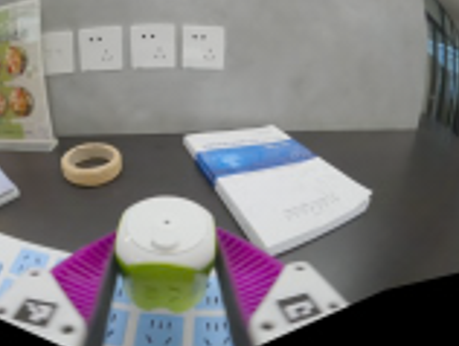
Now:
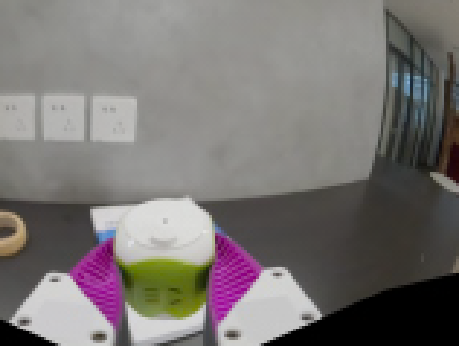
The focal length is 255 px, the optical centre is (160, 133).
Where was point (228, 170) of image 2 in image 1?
[305, 101]
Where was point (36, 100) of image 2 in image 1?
[123, 30]
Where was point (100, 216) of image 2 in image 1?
[196, 140]
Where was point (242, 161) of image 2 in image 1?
[317, 93]
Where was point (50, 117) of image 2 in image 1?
[140, 46]
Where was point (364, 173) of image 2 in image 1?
[413, 123]
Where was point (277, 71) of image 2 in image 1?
[341, 11]
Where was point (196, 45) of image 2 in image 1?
out of view
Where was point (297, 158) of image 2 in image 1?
[362, 96]
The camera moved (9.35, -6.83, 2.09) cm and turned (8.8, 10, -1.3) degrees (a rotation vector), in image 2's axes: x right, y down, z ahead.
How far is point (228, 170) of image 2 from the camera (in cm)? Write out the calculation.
Match in image 1: (305, 101)
Lens distortion: too large to triangulate
Estimated depth ≈ 57.5 cm
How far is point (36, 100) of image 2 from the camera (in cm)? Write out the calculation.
Match in image 1: (123, 30)
Lens distortion: too large to triangulate
Estimated depth ≈ 45.6 cm
